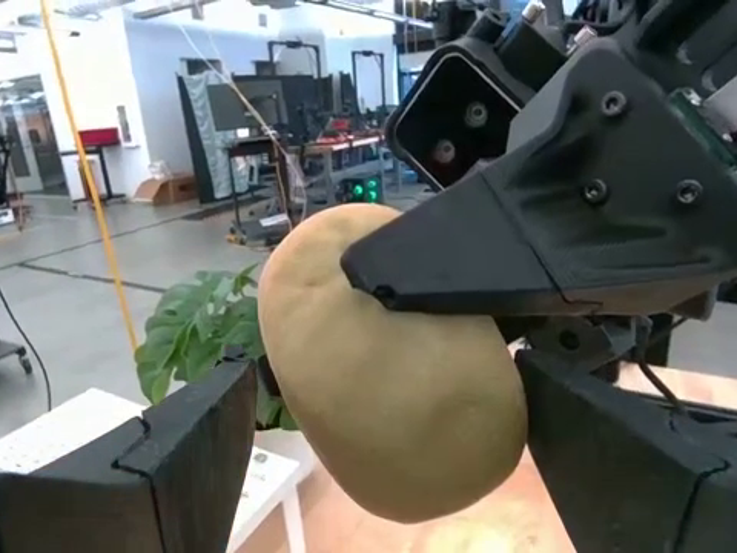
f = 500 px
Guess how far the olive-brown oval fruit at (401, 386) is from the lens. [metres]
Around 0.088m.
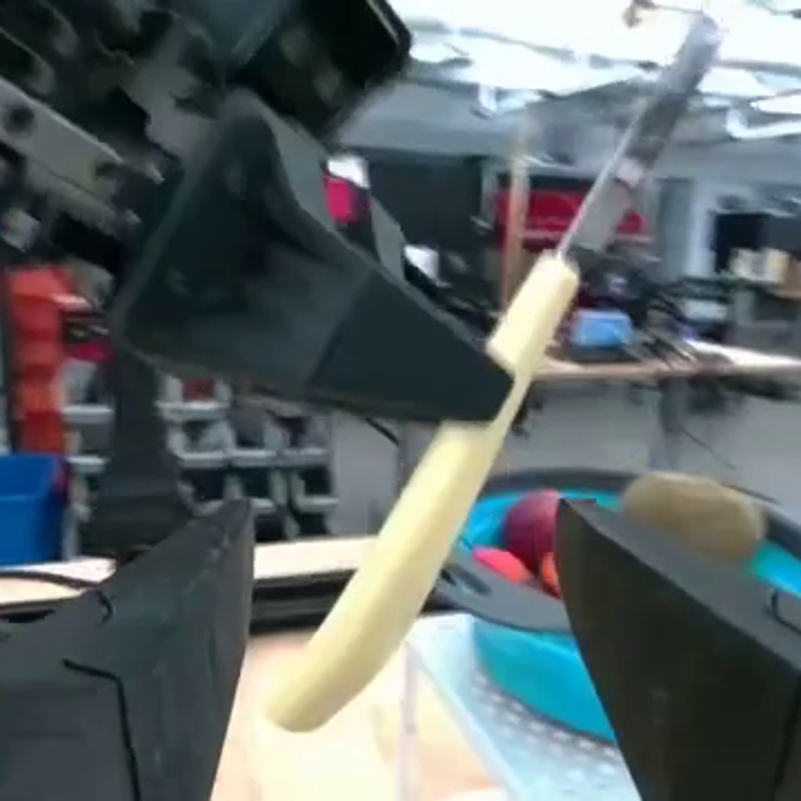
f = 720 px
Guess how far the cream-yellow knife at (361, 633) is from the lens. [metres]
Around 0.134m.
